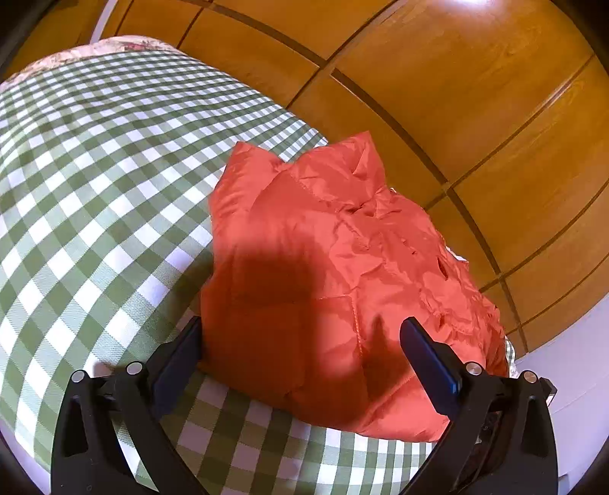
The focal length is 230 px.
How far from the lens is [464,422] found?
4.0 cm

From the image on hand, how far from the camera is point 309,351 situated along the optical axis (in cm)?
10.4

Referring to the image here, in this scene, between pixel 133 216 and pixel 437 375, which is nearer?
pixel 437 375

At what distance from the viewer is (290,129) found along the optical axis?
365 mm

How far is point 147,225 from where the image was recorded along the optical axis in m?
0.12

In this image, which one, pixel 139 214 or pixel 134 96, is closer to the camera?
pixel 139 214

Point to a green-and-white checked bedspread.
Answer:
(95, 183)

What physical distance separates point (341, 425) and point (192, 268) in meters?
0.12

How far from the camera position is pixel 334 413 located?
0.10 m

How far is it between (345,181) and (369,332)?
0.410 feet

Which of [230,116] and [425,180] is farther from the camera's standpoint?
[425,180]

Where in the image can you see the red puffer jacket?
[327,274]

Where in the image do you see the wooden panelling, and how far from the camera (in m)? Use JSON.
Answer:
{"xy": [476, 114], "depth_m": 0.348}

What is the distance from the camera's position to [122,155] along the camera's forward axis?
128 millimetres

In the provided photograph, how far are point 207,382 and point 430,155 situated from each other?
56.1 cm

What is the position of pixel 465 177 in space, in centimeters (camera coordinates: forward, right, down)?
(44.6, 38.3, -17.8)

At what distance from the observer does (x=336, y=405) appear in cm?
9.8

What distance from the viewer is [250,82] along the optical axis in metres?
0.43

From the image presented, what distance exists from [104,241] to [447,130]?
0.59 meters

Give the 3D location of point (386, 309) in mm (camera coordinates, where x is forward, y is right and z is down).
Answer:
(123, 45, 32)
